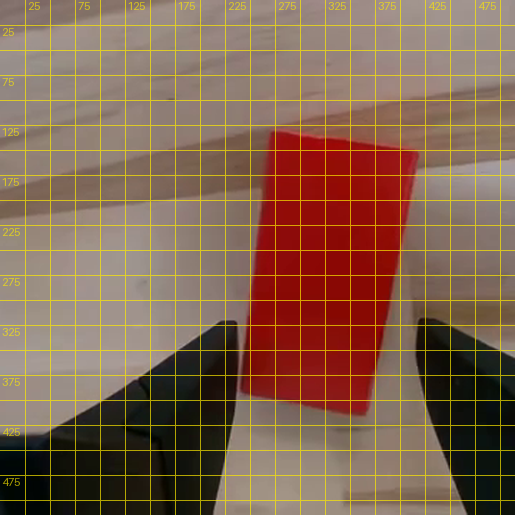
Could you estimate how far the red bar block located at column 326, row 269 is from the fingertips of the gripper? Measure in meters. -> 0.019 m
